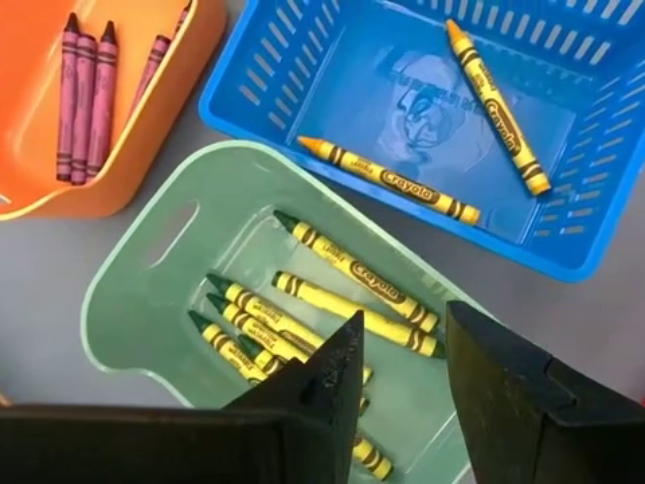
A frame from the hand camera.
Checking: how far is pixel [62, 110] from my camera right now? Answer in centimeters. Approximately 23.4 centimeters
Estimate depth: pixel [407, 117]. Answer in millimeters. Approximately 205 millimeters
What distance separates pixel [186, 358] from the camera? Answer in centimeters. Approximately 19.8 centimeters
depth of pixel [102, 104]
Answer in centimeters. Approximately 23.1 centimeters
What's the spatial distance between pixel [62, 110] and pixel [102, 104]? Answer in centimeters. Approximately 2.2 centimeters
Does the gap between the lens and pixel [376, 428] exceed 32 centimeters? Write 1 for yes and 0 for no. 0
